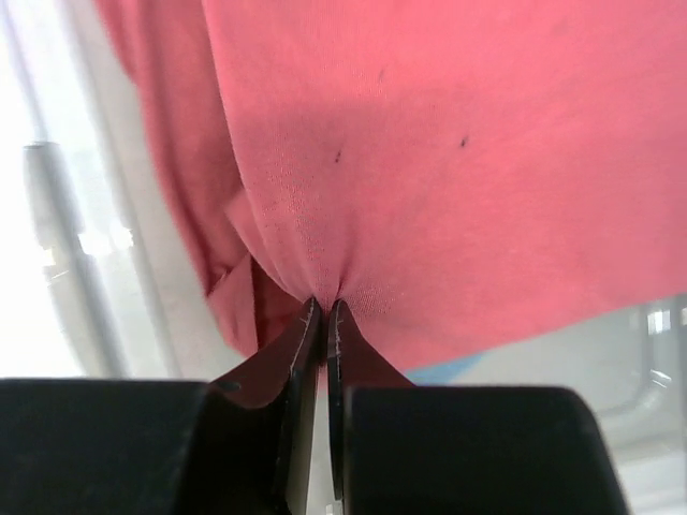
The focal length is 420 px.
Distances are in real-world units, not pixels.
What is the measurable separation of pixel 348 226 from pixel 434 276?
0.050 m

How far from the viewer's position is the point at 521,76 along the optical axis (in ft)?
0.631

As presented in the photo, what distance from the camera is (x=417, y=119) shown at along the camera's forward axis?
190 mm

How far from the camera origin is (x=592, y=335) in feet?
0.819

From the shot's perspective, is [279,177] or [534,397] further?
[279,177]

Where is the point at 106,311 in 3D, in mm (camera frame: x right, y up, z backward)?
(-131, -26, -231)

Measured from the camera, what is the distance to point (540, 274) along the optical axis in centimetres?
21.2

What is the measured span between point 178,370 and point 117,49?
0.164m

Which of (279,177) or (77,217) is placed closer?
(279,177)

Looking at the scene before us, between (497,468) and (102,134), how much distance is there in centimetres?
24.6

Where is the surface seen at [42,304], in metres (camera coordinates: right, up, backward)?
(-0.166, -0.022, -0.228)

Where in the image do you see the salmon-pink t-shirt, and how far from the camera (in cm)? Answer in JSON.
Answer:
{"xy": [429, 161], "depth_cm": 19.6}

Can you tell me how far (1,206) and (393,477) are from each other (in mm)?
268

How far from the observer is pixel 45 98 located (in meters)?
0.213

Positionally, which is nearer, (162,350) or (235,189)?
(235,189)

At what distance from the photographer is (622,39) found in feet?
0.636

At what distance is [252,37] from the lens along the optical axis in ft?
0.559

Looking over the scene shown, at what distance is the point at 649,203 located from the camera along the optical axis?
8.29 inches
